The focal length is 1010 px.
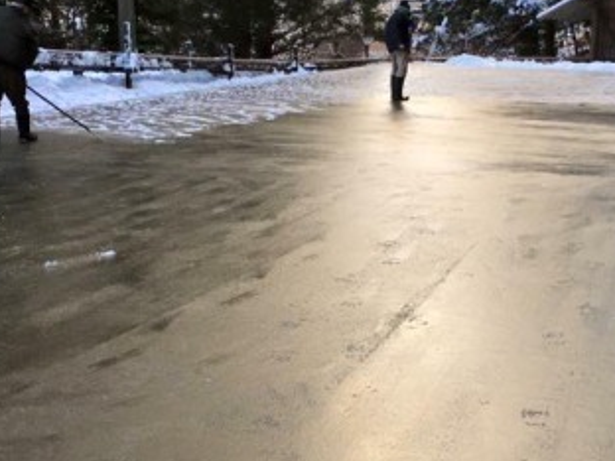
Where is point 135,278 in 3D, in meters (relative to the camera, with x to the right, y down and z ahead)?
(-0.92, 0.26, 5.57)

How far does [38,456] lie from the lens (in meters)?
3.38

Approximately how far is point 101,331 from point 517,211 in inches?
145

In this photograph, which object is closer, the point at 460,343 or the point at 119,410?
the point at 119,410

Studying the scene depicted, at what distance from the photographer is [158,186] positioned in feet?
27.8

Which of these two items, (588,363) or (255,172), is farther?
(255,172)

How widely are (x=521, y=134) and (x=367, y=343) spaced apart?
867 centimetres

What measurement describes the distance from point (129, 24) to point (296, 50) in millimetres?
16727

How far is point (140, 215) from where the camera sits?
23.8ft

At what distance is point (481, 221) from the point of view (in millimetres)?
6975

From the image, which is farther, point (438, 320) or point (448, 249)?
point (448, 249)

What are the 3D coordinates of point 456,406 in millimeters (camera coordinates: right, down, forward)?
(554, 657, 3701)

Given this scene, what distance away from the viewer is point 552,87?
77.4ft

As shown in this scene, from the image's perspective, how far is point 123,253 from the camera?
6138 millimetres

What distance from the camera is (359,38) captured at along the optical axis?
138ft

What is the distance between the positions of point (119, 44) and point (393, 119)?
45.3 ft

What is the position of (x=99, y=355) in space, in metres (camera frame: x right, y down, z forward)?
(-0.87, 0.53, 4.34)

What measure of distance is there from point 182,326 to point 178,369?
58 cm

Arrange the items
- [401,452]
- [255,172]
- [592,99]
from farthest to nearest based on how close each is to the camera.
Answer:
[592,99] > [255,172] > [401,452]

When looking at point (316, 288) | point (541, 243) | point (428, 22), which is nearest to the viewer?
point (316, 288)

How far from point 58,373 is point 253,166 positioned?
222 inches

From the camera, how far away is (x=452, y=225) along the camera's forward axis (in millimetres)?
6840

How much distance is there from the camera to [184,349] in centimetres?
440
